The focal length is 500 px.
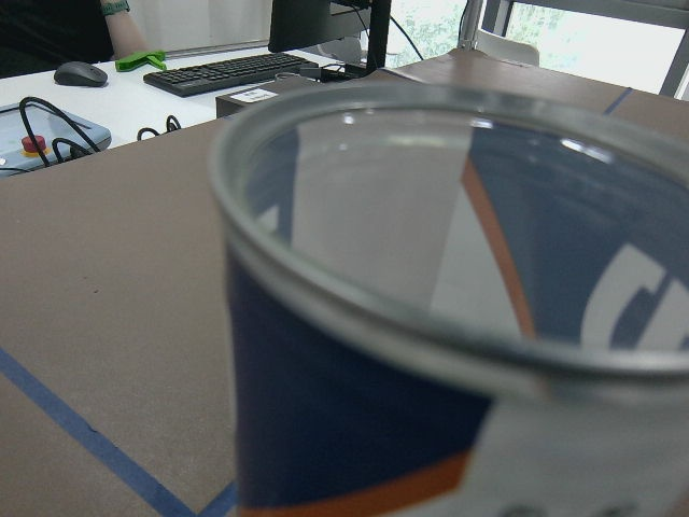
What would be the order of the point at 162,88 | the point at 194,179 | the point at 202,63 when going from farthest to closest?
the point at 202,63 → the point at 162,88 → the point at 194,179

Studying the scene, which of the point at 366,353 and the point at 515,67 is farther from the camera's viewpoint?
the point at 515,67

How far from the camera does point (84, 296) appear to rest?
35.3cm

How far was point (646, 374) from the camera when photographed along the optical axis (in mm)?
170

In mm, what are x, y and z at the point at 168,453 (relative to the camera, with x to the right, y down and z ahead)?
(-91, 100, 259)

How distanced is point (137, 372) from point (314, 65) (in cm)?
115.3

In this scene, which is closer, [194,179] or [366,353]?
[366,353]

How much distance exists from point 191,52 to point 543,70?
921 millimetres

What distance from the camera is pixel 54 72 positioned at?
3.639 ft

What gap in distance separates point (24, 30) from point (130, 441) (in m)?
1.32

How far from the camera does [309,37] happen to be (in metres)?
0.96

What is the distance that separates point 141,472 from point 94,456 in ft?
0.09

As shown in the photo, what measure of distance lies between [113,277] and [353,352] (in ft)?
0.98

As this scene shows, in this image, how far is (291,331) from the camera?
0.14 meters

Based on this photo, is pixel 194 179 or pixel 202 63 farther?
pixel 202 63

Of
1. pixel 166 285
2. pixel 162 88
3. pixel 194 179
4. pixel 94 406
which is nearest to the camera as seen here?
pixel 94 406

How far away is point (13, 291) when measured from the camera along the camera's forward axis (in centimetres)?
35.1

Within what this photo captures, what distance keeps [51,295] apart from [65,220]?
10.7cm

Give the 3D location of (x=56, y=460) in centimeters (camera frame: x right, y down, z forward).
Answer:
(-14.4, 10.0, 25.0)

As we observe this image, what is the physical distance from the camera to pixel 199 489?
0.24 metres

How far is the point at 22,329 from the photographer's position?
32.1cm

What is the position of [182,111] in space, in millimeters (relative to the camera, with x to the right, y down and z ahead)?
(-314, -289, 969)

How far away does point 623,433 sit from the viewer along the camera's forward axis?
0.533ft
